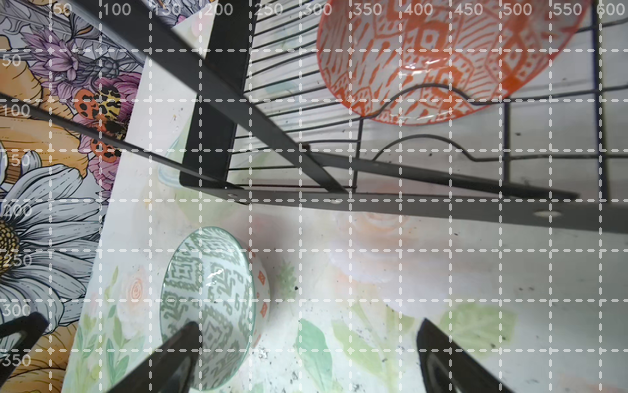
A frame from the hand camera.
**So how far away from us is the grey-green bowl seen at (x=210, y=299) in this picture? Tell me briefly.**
About 0.232m.

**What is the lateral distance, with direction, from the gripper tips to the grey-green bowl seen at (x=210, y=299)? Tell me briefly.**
Looks like 0.100m left.

